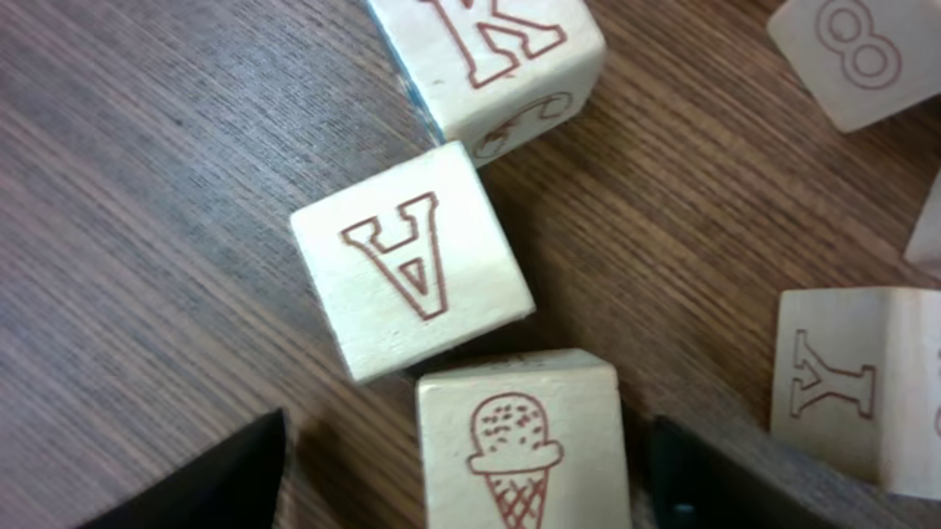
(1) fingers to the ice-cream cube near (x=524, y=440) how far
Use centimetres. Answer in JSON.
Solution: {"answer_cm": 2.6}
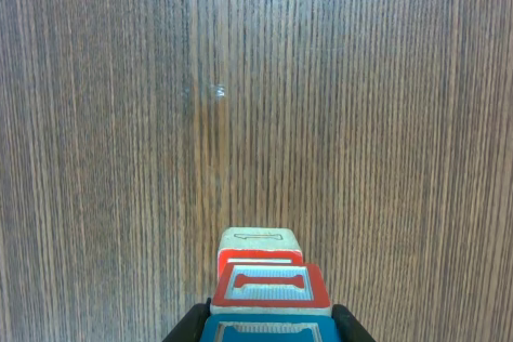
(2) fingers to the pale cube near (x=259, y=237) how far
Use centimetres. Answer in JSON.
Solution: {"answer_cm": 4.7}
